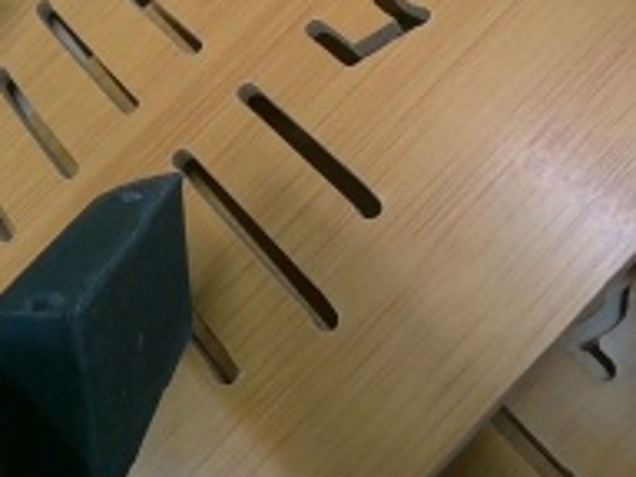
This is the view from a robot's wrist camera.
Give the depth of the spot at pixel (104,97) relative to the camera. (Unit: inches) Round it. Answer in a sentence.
From the viewpoint of this photo, the spot at pixel (104,97) is 5 in away.

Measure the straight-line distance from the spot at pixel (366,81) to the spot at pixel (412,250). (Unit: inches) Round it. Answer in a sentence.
Taking depth into account, the spot at pixel (366,81) and the spot at pixel (412,250) are 1 in apart.

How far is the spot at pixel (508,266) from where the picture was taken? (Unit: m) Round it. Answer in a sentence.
From the lens, the spot at pixel (508,266) is about 0.08 m away.

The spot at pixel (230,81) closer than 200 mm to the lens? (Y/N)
Y.

